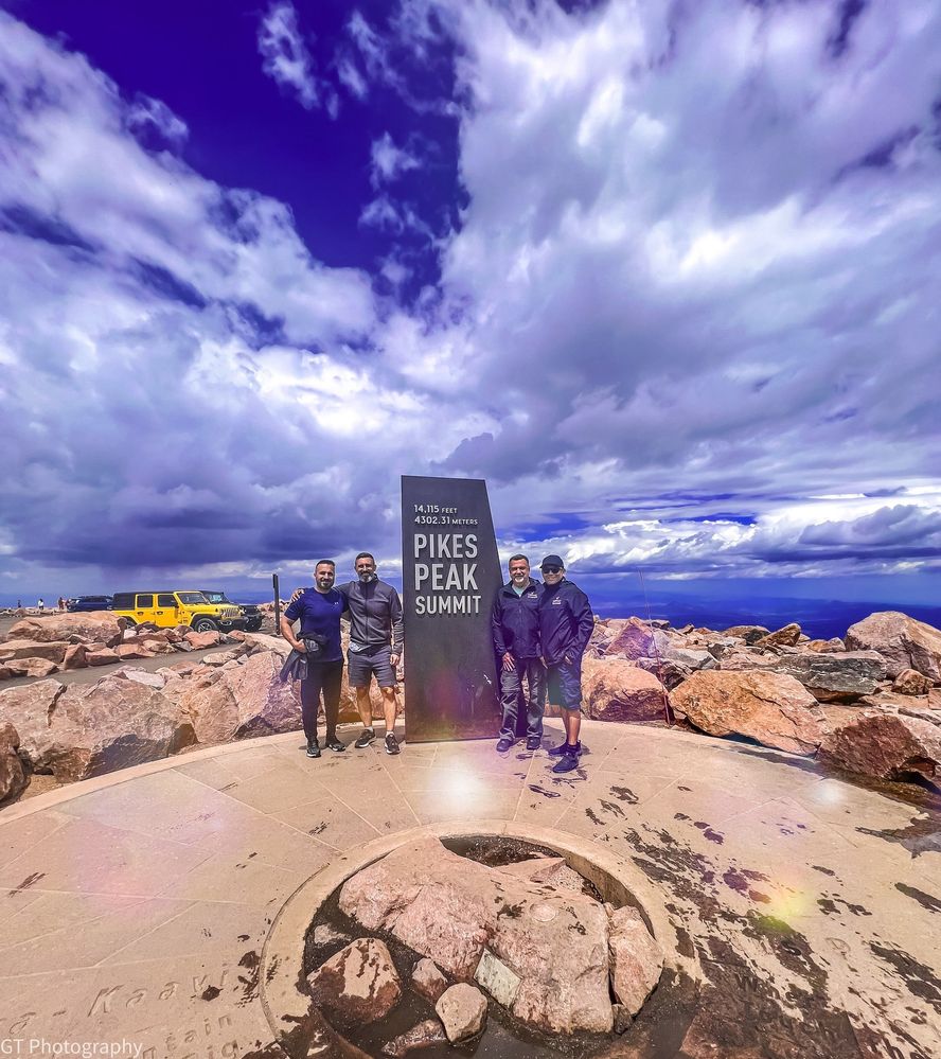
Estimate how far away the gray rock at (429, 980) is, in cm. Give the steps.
Edges: (415, 963), (447, 988)
Actual span ≈ 18.4 cm
Span in the image = √((447 − 415)² + (988 − 963)²) = 41 px
Focal length ≈ 470 px
Distance from the camera = focal length × actual span ÷ span in the image = 470 × 18.4 ÷ 41 = 210.9 cm
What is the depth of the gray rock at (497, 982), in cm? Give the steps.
Edges: (478, 962), (516, 997)
Actual span ≈ 23.6 cm
Span in the image = √((516 − 478)² + (997 − 962)²) = 52 px
Distance from the camera = focal length × actual span ÷ span in the image = 470 × 23.6 ÷ 52 = 213.3 cm
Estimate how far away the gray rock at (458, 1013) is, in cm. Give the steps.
Edges: (461, 982), (461, 1044)
Actual span ≈ 26.2 cm
Span in the image = 1044 − 982 = 62 px
Distance from the camera = focal length × actual span ÷ span in the image = 470 × 26.2 ÷ 62 = 198.6 cm
